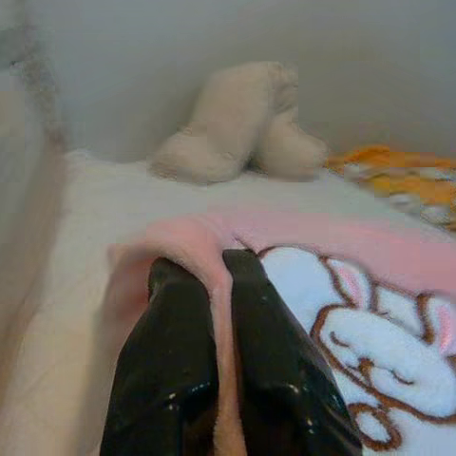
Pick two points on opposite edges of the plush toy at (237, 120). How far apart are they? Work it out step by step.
True span ≈ 28.6 cm
Edge pixels: (234, 66), (240, 173)
Apparent span = sqrt((240 - 234)^2 + (173 - 66)^2) = 107 px
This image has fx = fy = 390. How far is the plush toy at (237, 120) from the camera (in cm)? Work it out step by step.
Depth = focal length * true span / apparent span = 390 * 28.6 / 107 = 104.2 cm
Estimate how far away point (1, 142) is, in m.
0.530
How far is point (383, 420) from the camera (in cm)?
10.2
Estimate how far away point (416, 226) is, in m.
0.868
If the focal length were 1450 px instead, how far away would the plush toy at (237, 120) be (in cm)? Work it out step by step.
Depth = focal length * true span / apparent span = 1450 * 28.6 / 107 = 387.6 cm
